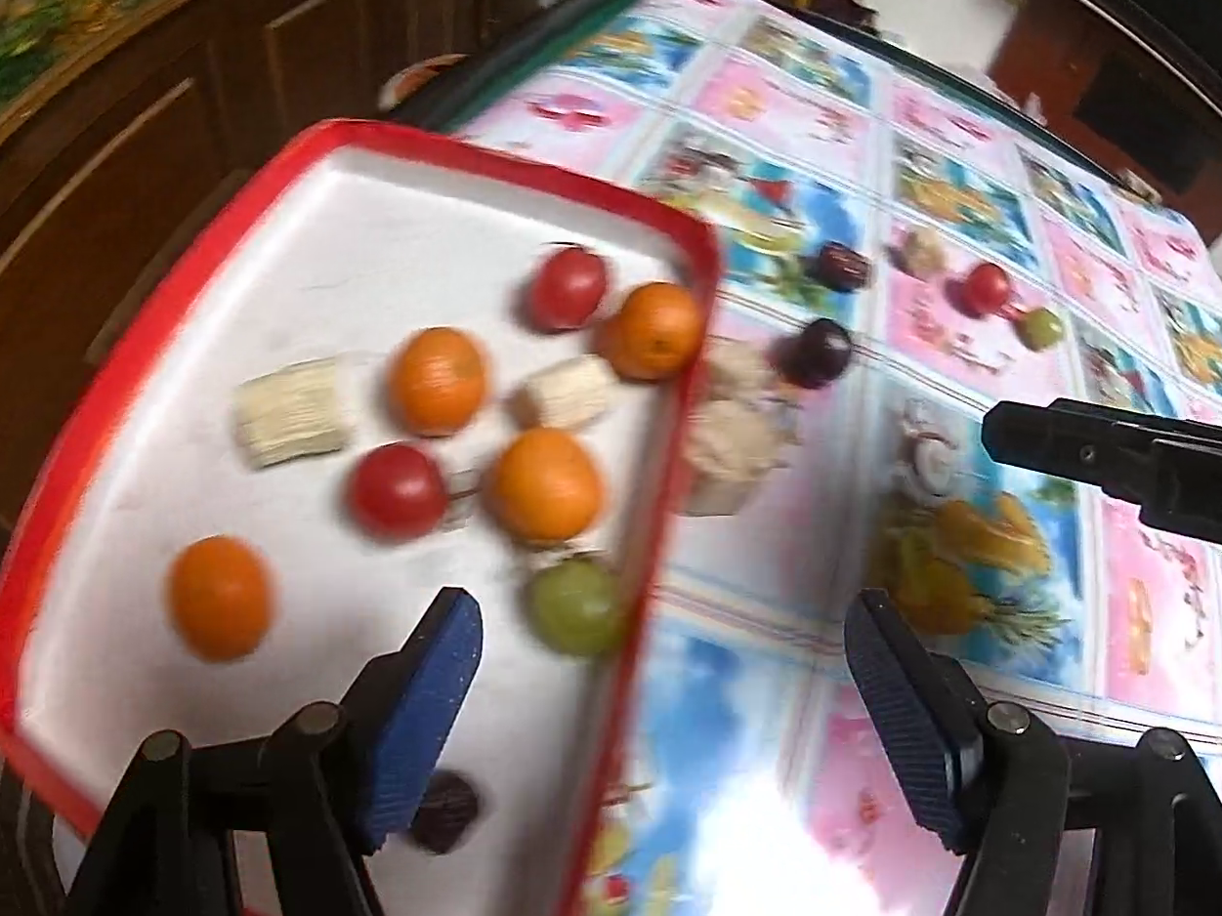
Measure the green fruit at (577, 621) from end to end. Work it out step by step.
Real span ~ 2.8 cm
Opposite edges: (562, 559), (587, 659)
Span in the image = sqrt((587 - 562)**2 + (659 - 559)**2) = 103 px
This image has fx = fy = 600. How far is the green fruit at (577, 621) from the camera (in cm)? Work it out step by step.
Depth = focal length * real span / span in the image = 600 * 2.8 / 103 = 16.3 cm
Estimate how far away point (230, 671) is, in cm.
13.2
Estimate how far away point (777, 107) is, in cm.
38.0
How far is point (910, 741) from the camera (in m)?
0.079
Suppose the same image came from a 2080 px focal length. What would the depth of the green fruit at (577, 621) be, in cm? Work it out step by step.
Depth = focal length * real span / span in the image = 2080 * 2.8 / 103 = 56.5 cm
